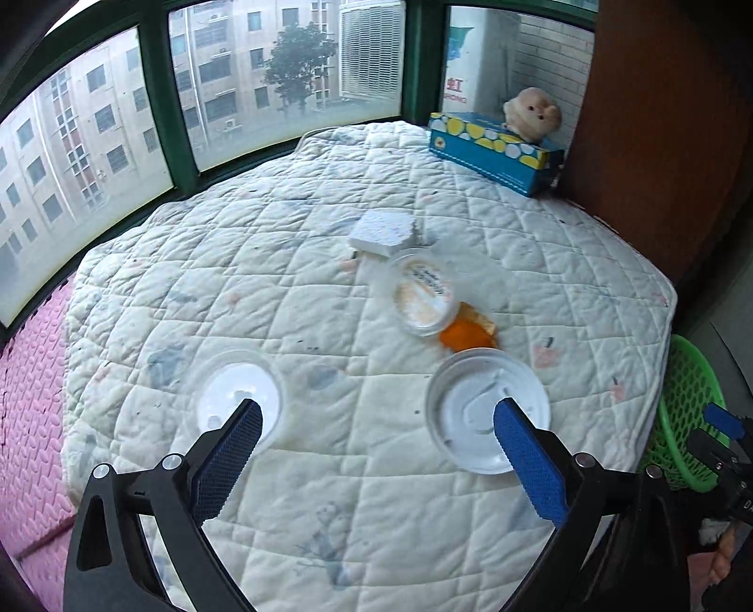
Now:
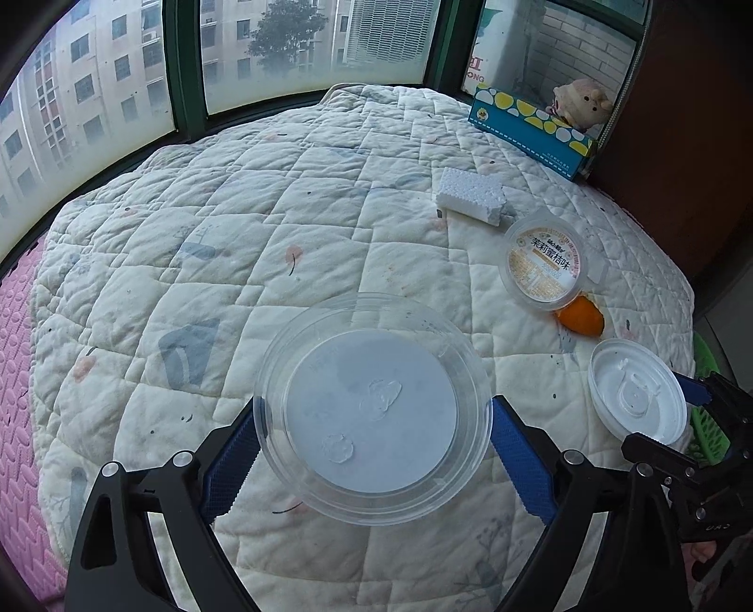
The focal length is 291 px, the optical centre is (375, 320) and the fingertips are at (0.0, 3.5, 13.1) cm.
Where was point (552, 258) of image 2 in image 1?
[430, 287]
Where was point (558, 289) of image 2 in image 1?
[434, 314]
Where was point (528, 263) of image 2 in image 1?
[411, 293]
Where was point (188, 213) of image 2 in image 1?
[175, 267]
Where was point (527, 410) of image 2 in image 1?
[380, 422]
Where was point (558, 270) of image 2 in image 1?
[435, 297]
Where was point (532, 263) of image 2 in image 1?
[415, 293]
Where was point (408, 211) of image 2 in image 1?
[326, 256]
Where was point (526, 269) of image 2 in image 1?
[409, 298]
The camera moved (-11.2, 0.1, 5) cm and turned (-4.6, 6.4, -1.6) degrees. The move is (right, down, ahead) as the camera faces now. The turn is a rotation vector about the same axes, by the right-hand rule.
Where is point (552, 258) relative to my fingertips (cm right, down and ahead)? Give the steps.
Match in image 1: (430, 287)
Lens distortion: too large to triangulate
Estimated depth: about 18.3 cm
Right of the camera: about 13.1 cm
Down from the camera: about -4.6 cm
From the fingertips = (right, down, depth) - fingertips = (13.1, -4.6, 18.3) - (0.0, 3.5, 13.1) = (13.1, -8.1, 5.2) cm
Would the fingertips close on that exact spot? no
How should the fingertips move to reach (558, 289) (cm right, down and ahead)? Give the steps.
Match in image 1: (434, 314)
Lens distortion: too large to triangulate
Estimated depth: about 18.1 cm
Right of the camera: about 13.3 cm
Down from the camera: about -2.3 cm
From the fingertips = (right, down, depth) - fingertips = (13.3, -2.3, 18.1) - (0.0, 3.5, 13.1) = (13.3, -5.8, 5.0) cm
Would the fingertips close on that exact spot? no
